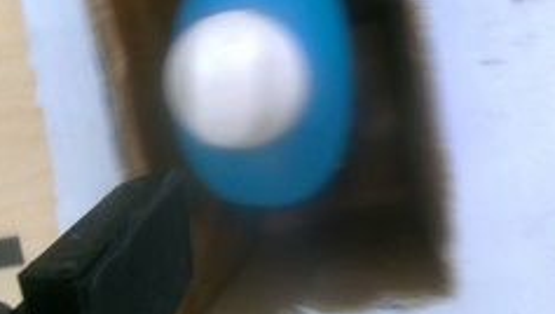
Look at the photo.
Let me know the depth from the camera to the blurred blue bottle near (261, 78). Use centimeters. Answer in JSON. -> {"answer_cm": 12.1}
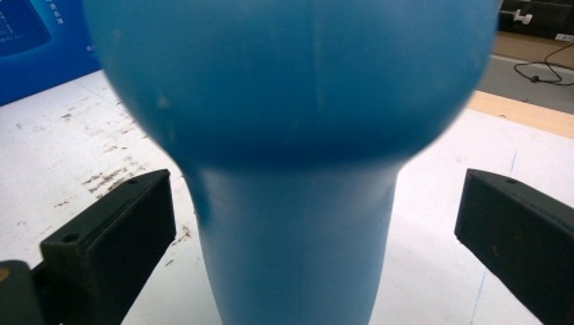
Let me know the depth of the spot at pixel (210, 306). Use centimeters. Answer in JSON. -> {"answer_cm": 15.2}
